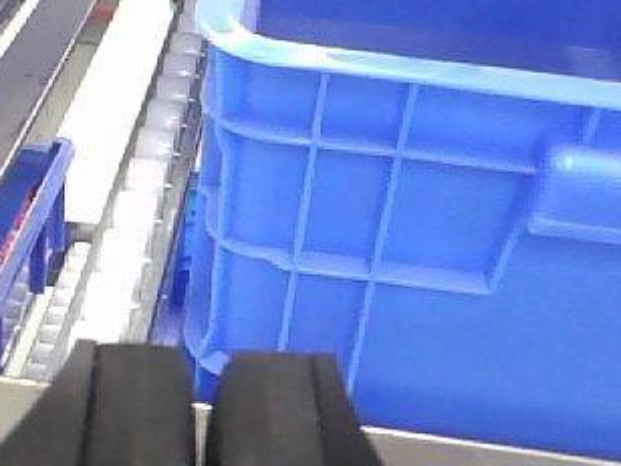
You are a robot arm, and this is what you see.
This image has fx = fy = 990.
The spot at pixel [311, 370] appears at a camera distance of 117 mm.
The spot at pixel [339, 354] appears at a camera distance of 383 mm.
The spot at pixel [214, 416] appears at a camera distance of 108 mm.
